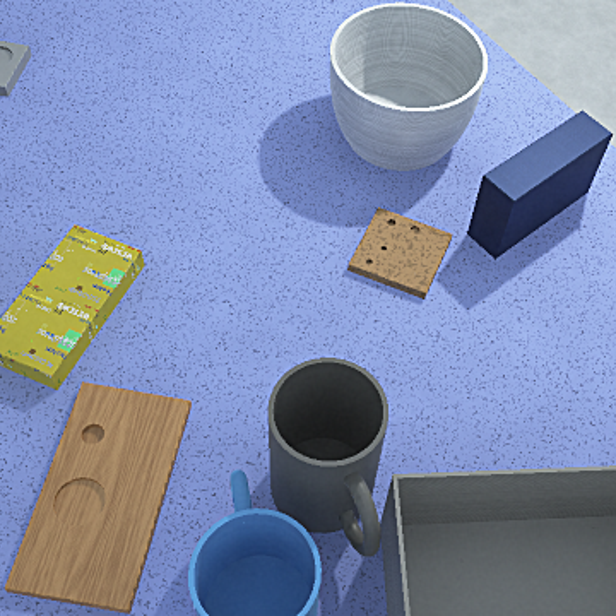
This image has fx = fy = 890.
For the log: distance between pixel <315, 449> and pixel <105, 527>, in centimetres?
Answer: 14
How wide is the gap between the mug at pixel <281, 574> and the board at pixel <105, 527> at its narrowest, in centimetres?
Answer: 4
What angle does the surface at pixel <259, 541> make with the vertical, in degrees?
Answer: 0
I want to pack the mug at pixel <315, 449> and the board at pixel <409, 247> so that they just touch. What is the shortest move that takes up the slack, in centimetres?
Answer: 13
